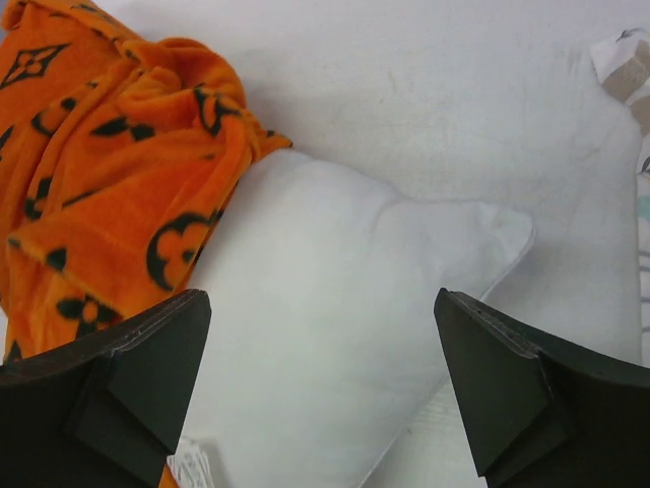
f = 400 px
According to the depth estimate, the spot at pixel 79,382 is 72 millimetres from the camera.
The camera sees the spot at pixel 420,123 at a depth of 407 millimetres.
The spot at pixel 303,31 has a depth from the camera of 474 millimetres.
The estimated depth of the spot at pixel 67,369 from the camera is 71 millimetres.
